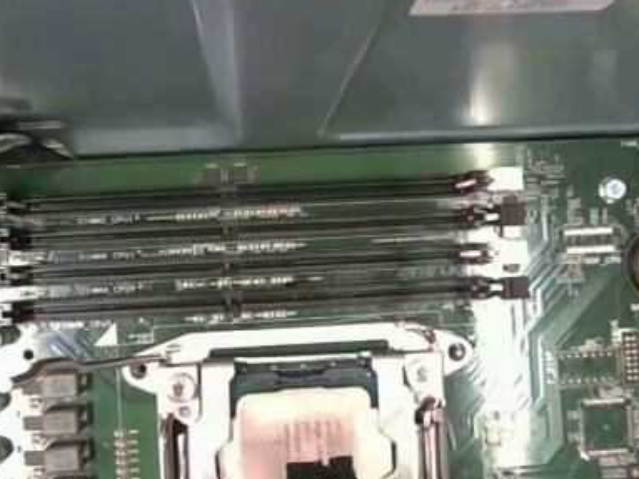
camera-to-green motherboard at x=589, y=391 minus camera-to-point x=506, y=89 in meters?
=> 0.056 m.
camera-to-cpu cover at x=191, y=443 minus camera-to-point x=62, y=100 in meters?
=> 0.040 m.
please estimate depth for point x=366, y=329
Give it in meters.
=> 0.197 m.
Measured from the camera, is point x=321, y=157 farther than point x=132, y=19? Answer yes or no.
=> Yes.
Estimate the distance between the camera and point x=344, y=413. Give it in meters.
=> 0.190 m.
